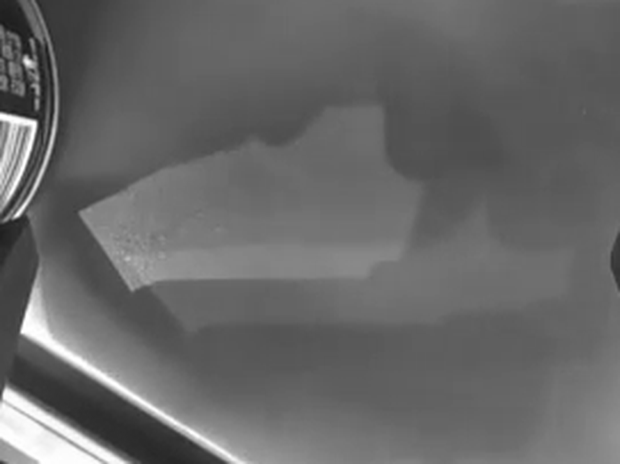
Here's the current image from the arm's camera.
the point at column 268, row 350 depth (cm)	14.9
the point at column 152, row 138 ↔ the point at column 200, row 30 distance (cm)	2.3
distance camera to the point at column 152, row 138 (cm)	14.6
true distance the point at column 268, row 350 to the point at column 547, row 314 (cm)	5.8
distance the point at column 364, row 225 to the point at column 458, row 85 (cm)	3.4
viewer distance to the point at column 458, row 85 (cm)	15.6
